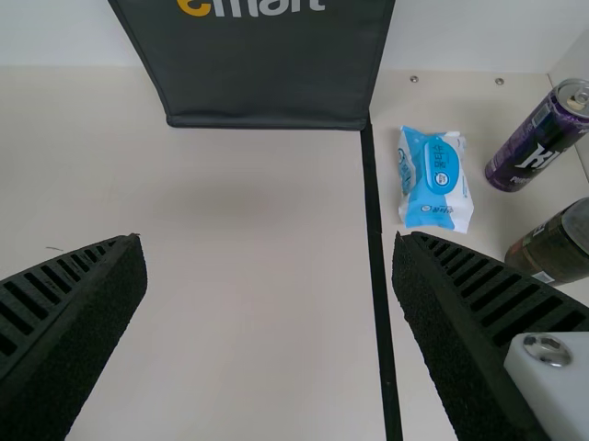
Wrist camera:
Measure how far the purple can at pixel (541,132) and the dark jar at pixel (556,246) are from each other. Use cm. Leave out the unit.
13.2
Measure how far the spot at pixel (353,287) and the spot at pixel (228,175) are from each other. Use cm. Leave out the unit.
22.8
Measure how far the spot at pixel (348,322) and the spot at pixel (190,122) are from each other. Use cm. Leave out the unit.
35.8
